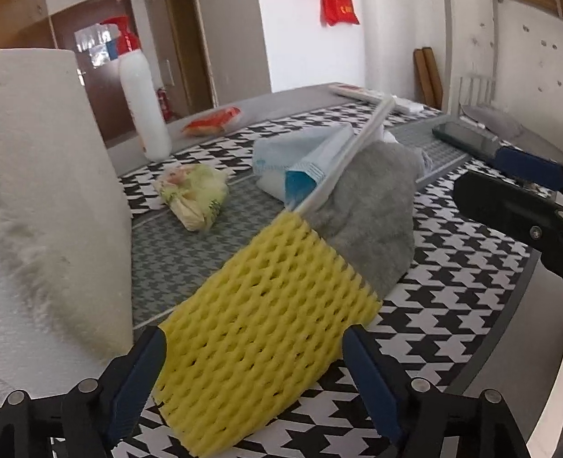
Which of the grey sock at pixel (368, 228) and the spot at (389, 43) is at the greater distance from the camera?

spot at (389, 43)

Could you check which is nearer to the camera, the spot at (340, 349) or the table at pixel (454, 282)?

spot at (340, 349)

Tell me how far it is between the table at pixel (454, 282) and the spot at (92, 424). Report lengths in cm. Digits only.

19.0

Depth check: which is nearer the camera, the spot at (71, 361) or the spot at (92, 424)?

spot at (92, 424)

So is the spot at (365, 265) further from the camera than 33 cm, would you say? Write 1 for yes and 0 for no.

0

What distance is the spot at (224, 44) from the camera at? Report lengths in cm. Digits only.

145.7

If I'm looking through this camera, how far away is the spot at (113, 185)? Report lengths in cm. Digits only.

19.0

